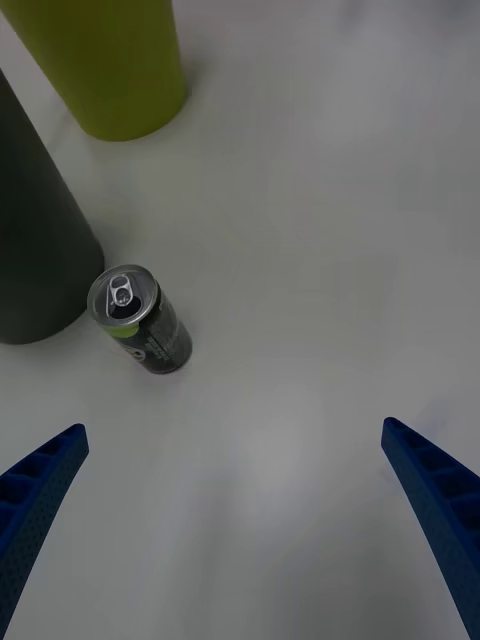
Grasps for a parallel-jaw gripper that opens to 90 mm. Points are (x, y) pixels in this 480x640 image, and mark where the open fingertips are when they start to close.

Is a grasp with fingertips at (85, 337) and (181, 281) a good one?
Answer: Yes

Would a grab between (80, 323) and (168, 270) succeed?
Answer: Yes

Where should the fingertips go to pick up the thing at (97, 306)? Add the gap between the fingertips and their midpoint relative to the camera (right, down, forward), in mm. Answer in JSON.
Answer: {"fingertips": [[98, 344], [174, 286]], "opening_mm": 73, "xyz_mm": [-78, -6, 304]}

